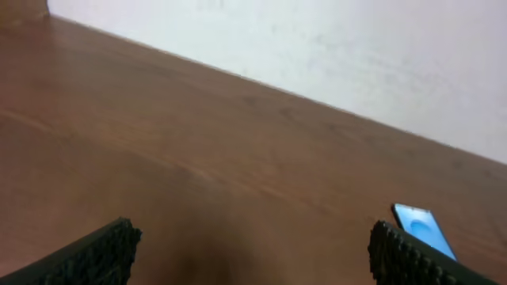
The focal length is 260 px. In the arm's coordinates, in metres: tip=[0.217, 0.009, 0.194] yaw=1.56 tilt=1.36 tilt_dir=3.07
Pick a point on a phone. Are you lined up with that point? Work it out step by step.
Phone: at (424, 228)
Going straight down, the gripper lands: below the picture
Error right in the picture ≈ 0.335 m
Error up in the picture ≈ 0.180 m
Picture right, in the arm's axes = (cos(yaw), sin(yaw)) = (cos(1.56), sin(1.56)) = (0.011, 1.000)
Picture up, in the arm's axes = (-sin(yaw), cos(yaw)) = (-1.000, 0.011)
Move = error right × picture right + error up × picture up = 0.335 × (0.011, 1.000) + 0.180 × (-1.000, 0.011) = (-0.176, 0.337) m
Target = tip + move = (0.217, 0.009) + (-0.176, 0.337) = (0.041, 0.346) m
Length of the move = √((-0.176)² + 0.337²) = 0.380 m
Lined up (within 0.02 m)? 0.380 ≥ 0.02, so no
